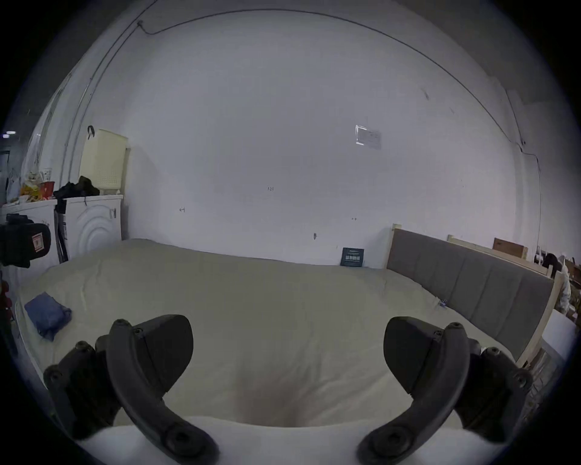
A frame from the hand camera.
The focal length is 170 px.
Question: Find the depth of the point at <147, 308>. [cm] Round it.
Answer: Roughly 39 cm

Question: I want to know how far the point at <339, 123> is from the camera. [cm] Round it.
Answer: Roughly 105 cm

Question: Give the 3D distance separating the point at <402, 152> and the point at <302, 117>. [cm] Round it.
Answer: Roughly 84 cm

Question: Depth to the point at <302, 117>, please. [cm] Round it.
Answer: Roughly 103 cm

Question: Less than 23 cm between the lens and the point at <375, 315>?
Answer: Nope

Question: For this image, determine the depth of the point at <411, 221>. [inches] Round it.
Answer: Roughly 47 in

